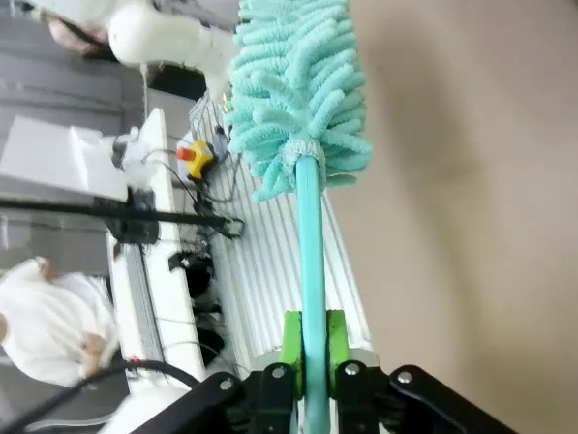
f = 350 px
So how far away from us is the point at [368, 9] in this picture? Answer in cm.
It's roughly 45.1 centimeters from the lens.
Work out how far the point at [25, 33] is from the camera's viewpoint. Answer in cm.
Maybe 256.7 centimeters.
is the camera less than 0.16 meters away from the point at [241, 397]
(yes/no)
Yes
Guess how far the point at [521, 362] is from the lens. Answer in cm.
Roughly 27.3 centimeters.
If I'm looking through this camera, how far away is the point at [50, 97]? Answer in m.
Around 2.769 meters.
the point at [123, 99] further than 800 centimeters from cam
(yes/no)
No
